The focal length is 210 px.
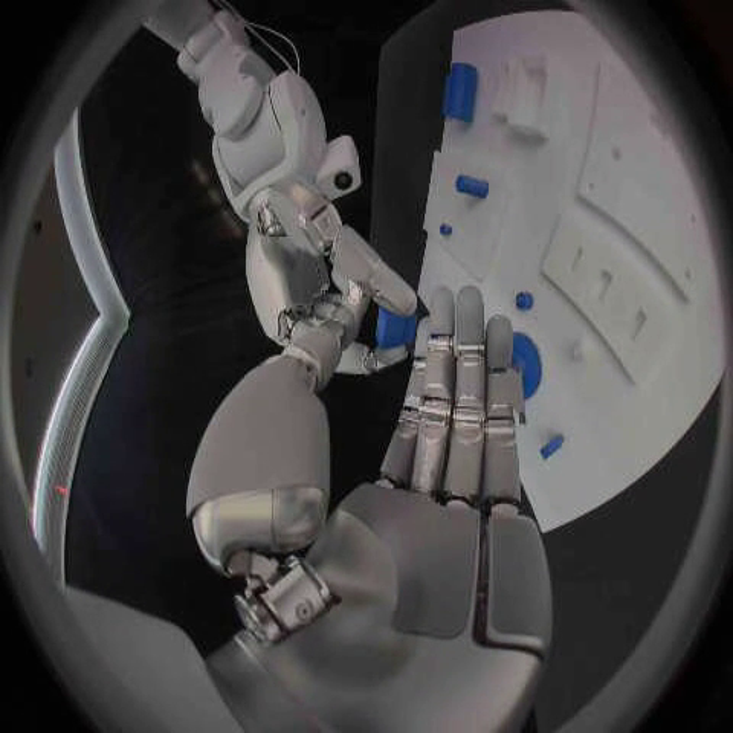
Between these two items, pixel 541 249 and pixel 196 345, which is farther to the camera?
pixel 196 345

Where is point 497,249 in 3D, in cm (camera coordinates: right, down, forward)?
(14.3, -10.6, 19.7)

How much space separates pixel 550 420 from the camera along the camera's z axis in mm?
162

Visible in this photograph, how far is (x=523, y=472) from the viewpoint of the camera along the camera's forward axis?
0.197m

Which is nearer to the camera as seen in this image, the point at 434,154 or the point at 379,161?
the point at 434,154

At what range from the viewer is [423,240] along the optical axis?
1.172 ft

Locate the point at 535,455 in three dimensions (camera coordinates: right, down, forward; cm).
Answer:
(18.3, 7.9, 18.2)

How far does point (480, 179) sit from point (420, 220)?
0.180 m

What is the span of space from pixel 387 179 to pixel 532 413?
51.5 cm

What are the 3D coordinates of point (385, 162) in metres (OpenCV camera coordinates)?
(0.038, -0.416, 0.433)

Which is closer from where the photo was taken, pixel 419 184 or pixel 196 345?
pixel 419 184

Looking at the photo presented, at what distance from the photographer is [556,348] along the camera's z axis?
0.147 m

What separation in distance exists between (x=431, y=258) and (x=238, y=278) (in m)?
1.356

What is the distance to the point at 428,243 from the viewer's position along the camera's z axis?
0.334 m

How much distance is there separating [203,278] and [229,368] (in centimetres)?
75.5

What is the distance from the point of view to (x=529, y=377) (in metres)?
0.172

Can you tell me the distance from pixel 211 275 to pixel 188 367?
626mm

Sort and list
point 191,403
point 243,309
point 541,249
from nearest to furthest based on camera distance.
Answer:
1. point 541,249
2. point 191,403
3. point 243,309

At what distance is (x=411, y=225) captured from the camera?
39.0 cm

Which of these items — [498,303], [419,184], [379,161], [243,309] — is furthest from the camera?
[243,309]

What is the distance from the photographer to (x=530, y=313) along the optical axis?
0.562ft

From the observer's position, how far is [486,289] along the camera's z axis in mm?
228

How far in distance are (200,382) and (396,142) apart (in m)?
1.018
